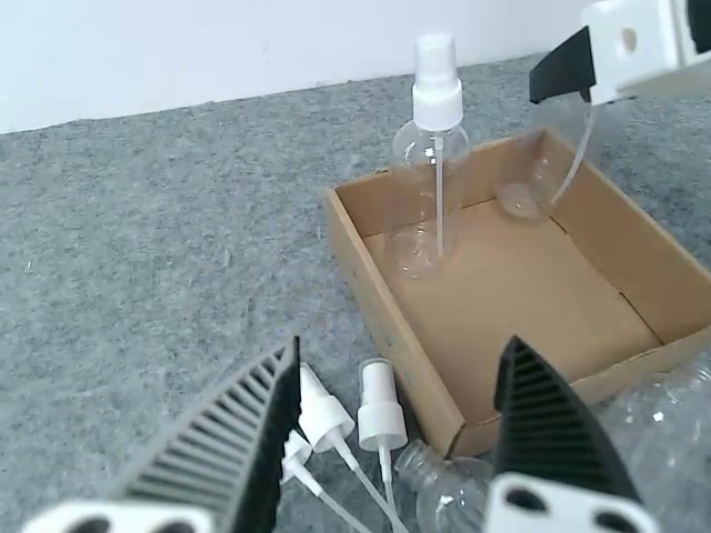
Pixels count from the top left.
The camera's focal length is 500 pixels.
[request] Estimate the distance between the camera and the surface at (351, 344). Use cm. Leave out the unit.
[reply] 33.1
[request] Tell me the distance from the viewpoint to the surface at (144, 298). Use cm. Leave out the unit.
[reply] 35.6
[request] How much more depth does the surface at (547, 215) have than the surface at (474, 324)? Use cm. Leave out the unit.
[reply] 5.2
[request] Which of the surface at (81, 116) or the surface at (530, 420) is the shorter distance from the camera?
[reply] surface at (530, 420)
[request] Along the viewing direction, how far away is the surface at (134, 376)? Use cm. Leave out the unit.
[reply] 31.6
